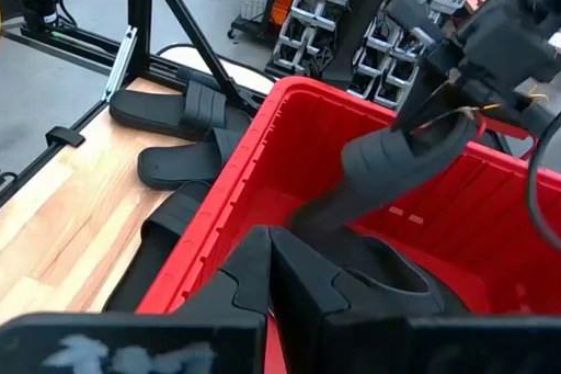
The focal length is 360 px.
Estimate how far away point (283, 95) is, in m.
0.452
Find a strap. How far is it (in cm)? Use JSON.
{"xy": [204, 109], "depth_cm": 62.7}
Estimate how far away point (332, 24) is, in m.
1.983
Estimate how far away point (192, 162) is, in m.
0.582
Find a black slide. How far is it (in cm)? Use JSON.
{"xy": [172, 166], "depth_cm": 57.1}
